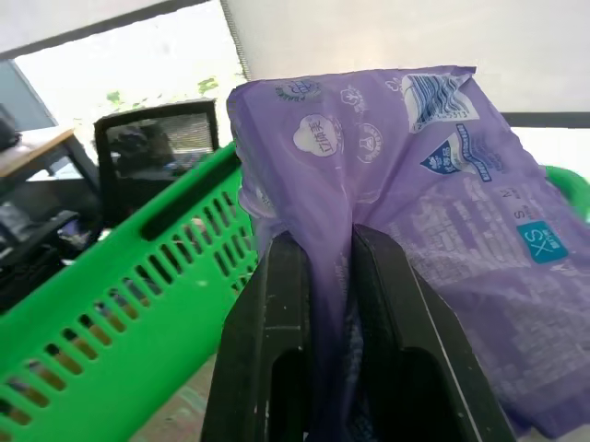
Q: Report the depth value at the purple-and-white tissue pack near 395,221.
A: 11.3 cm.
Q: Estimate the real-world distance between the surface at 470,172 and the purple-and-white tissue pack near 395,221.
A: 3.8 cm.
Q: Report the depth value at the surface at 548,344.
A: 8.8 cm.
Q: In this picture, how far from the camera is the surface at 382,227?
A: 11.1 cm.
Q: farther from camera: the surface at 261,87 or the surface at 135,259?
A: The surface at 135,259.
